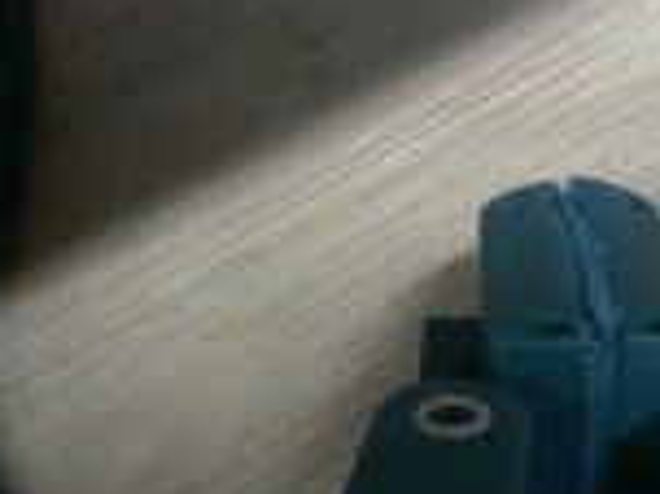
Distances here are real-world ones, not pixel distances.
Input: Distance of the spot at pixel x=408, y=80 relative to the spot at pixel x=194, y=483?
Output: 0.063 metres
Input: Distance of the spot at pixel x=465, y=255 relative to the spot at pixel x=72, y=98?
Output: 0.069 metres
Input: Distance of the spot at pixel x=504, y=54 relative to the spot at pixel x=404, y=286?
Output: 0.040 metres
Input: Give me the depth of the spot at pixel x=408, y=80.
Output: 0.138 metres
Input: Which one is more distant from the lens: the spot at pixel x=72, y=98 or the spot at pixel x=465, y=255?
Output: the spot at pixel x=72, y=98
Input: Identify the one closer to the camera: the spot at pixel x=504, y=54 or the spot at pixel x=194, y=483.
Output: the spot at pixel x=194, y=483
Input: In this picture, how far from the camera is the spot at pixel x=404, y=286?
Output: 0.120 metres
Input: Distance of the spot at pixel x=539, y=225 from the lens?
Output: 0.090 metres
